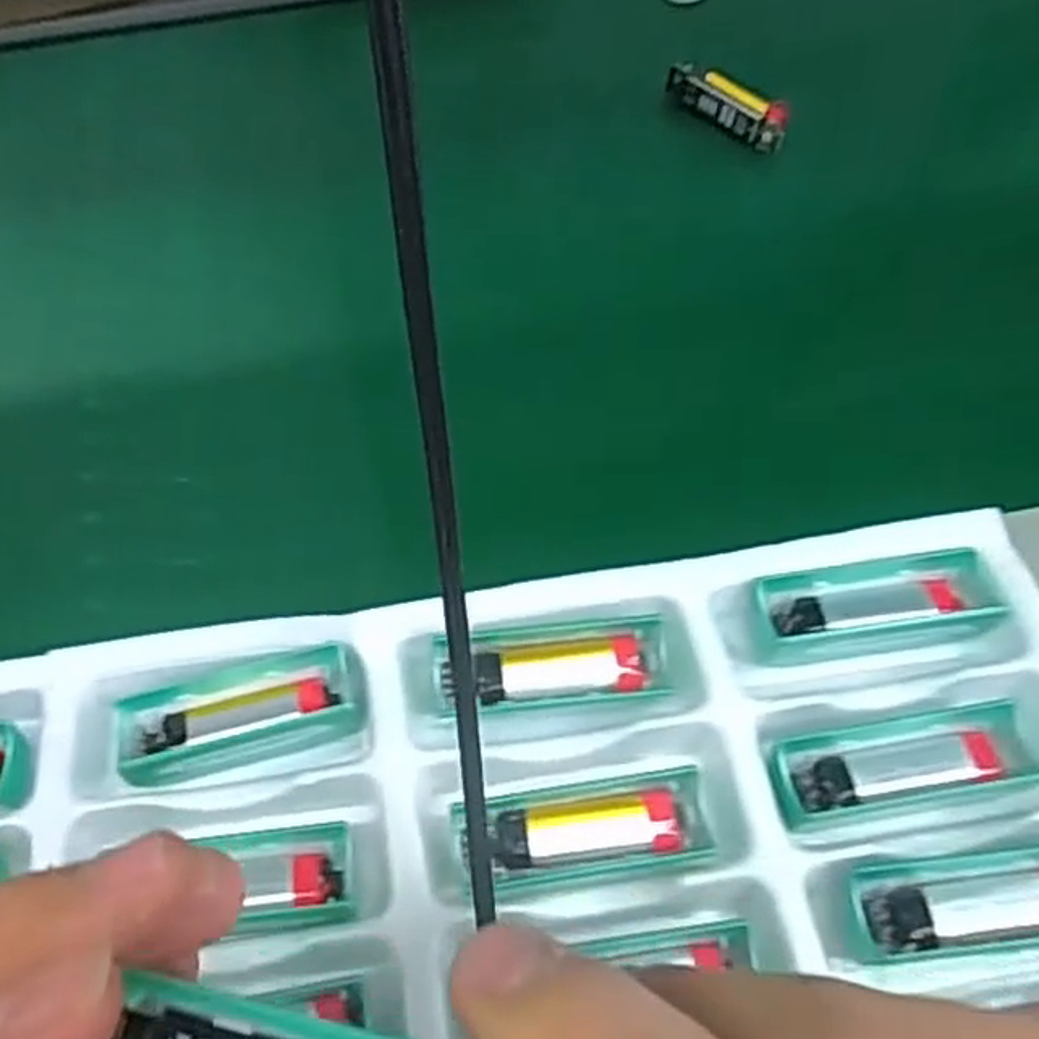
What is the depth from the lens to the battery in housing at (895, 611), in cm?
35.9
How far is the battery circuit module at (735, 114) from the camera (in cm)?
52.4
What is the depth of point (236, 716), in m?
0.345
